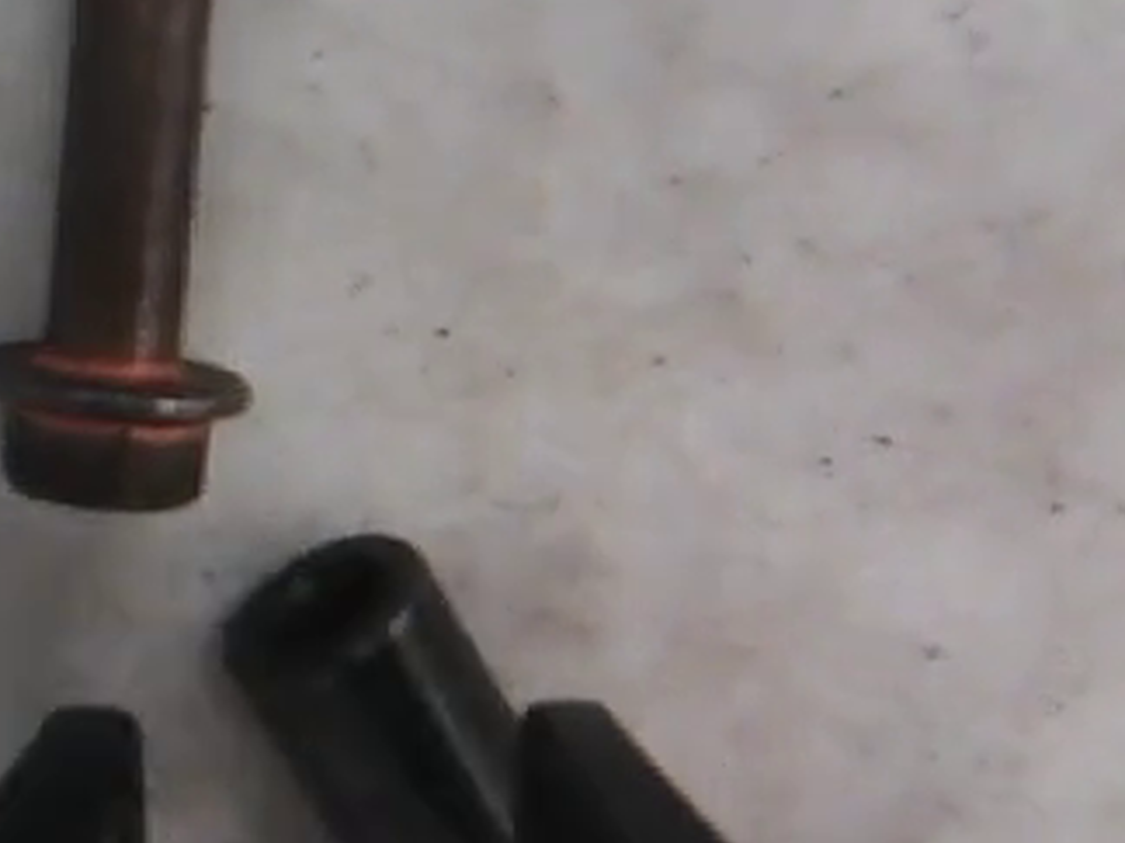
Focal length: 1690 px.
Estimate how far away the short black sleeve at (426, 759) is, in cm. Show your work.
Real size ≈ 1.7 cm
Edge pixels: (328, 821), (511, 707)
Size in the image = √((511 - 328)² + (821 - 707)²) = 216 px
Depth = focal length × real size / size in the image = 1690 × 1.7 / 216 = 13.3 cm
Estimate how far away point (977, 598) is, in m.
0.155
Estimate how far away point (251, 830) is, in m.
0.138
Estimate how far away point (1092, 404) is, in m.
0.154
